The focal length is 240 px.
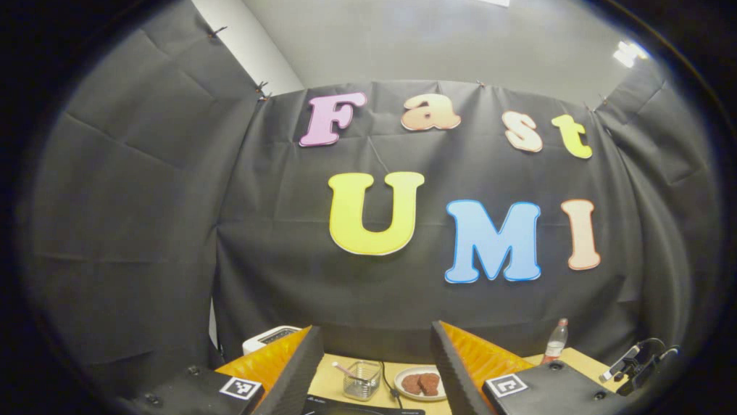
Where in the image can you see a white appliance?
(269,337)

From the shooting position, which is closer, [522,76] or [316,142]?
[316,142]

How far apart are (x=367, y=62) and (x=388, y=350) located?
3.105 m

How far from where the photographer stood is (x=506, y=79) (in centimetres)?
200.0

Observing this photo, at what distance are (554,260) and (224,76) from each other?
6.252 ft

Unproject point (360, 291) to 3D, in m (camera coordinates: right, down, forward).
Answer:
(-0.029, 0.330, 0.758)

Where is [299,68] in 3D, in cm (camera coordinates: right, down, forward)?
(-92.1, -214.9, 250.6)

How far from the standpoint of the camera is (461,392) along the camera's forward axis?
0.059 metres

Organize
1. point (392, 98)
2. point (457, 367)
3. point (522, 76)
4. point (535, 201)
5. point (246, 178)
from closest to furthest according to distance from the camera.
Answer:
point (457, 367)
point (535, 201)
point (246, 178)
point (392, 98)
point (522, 76)

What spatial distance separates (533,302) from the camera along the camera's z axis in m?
0.623

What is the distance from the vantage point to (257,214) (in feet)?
2.919

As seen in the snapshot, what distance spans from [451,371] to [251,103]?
1634 millimetres

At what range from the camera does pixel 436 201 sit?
2.672 ft

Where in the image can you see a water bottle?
(556, 340)

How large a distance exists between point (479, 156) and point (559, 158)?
428 mm

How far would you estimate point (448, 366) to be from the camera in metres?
0.088

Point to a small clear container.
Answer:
(361,380)

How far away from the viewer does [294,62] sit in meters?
2.384

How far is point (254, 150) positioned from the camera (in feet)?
3.419

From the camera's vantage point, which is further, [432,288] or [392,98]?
[392,98]
